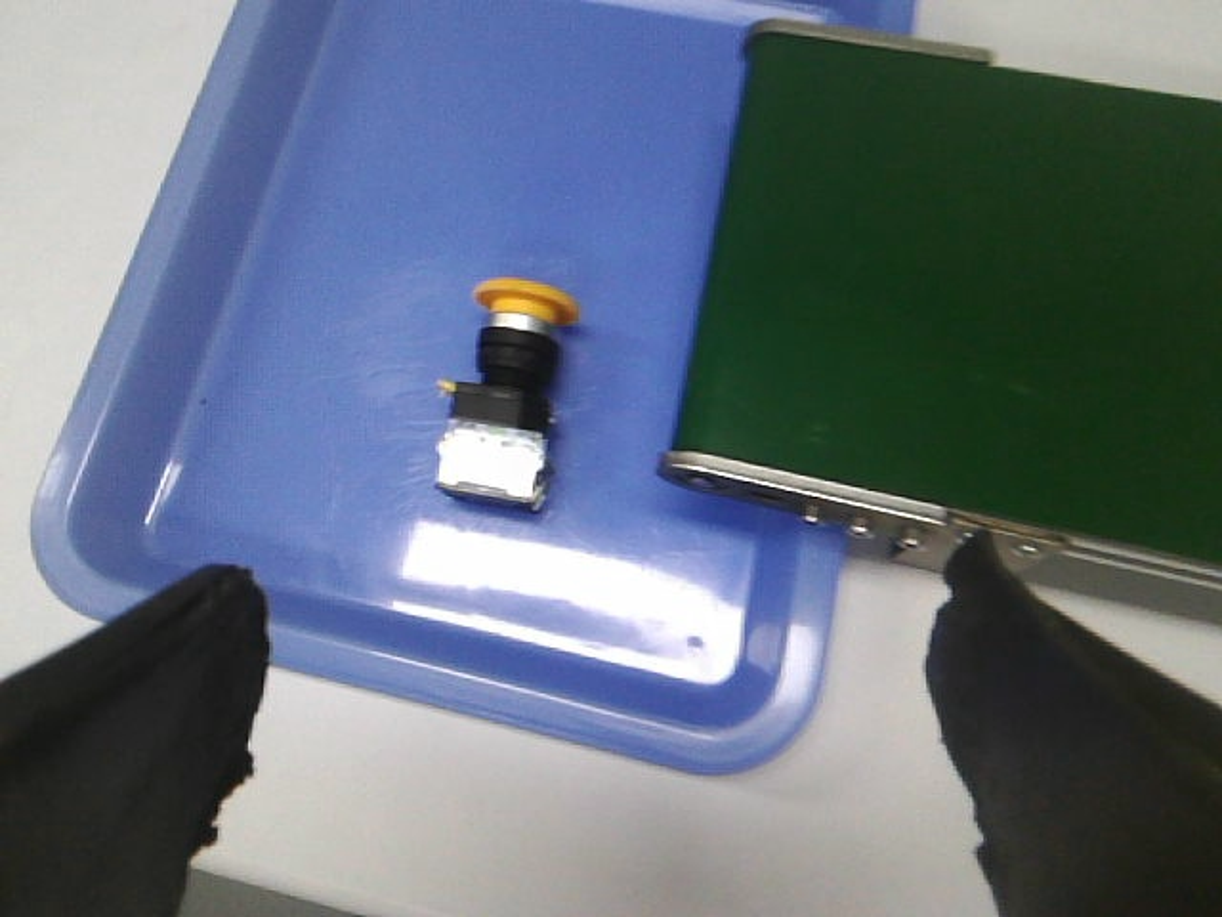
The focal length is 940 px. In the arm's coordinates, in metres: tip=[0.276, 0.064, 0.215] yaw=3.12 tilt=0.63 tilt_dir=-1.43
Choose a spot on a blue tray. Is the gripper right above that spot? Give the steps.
Blue tray: at (388, 153)
Spot straight below the gripper: (661, 683)
Error right in the image: about -0.114 m
Error up in the image: about 0.205 m
Image right, in the arm's axes = (cos(yaw), sin(yaw)) = (cos(3.12), sin(3.12)) = (-1.000, 0.022)
Image up, in the arm's axes = (-sin(yaw), cos(yaw)) = (-0.022, -1.000)
Move = error right * image right + error up * image up = -0.114 * (-1.000, 0.022) + 0.205 * (-0.022, -1.000) = (0.109, -0.208) m
Goal = tip + move = (0.276, 0.064) + (0.109, -0.208) = (0.385, -0.144) m
Length of the move = sqrt(0.109^2 + (-0.208)^2) = 0.235 m
Lined up (within 0.02 m)? 0.235 >= 0.02, so no
